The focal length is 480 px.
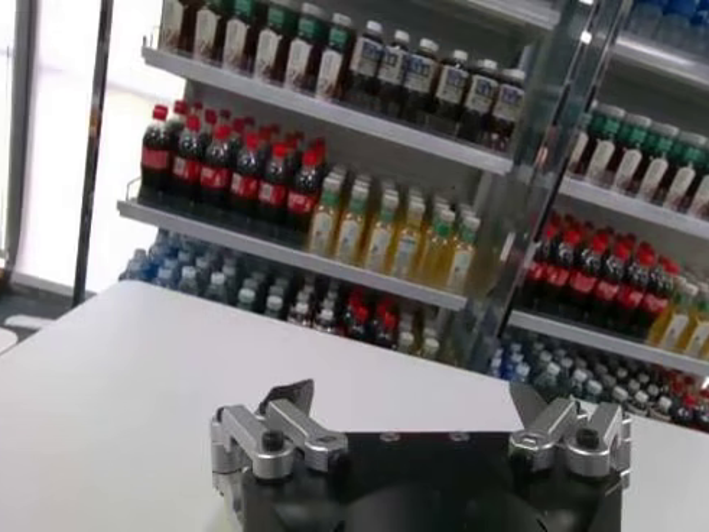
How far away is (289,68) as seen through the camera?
112.2 centimetres

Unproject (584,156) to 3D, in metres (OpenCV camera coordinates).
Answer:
(0.576, -0.273, 1.158)

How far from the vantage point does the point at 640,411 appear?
4.139ft

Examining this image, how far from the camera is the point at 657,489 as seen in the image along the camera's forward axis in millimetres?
532

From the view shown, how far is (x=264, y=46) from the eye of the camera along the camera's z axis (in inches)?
43.70

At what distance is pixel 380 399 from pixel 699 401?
1.233 m

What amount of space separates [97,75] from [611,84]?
4.310 feet

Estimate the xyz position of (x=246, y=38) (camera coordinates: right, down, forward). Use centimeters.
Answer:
(-24.5, -51.8, 111.0)

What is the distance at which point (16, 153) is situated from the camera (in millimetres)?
1775

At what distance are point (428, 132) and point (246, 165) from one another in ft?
1.441

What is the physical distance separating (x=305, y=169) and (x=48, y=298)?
4.579 feet

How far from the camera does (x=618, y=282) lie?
119.4 centimetres

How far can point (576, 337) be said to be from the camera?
1.212 metres

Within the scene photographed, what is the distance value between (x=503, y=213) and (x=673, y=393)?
78.9 cm

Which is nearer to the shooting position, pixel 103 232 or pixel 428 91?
pixel 428 91

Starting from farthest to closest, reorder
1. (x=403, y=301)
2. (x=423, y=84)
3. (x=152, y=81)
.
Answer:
(x=152, y=81), (x=403, y=301), (x=423, y=84)

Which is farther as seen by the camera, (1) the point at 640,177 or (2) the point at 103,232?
(2) the point at 103,232

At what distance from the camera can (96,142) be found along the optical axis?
3.489ft

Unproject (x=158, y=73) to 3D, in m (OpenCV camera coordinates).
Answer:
(-0.662, -0.652, 1.663)

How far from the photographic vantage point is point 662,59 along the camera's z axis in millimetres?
1075

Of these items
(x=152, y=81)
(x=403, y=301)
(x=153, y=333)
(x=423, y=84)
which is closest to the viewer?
(x=153, y=333)

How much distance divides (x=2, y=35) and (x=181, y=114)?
1.007 meters

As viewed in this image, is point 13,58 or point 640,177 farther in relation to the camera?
point 13,58
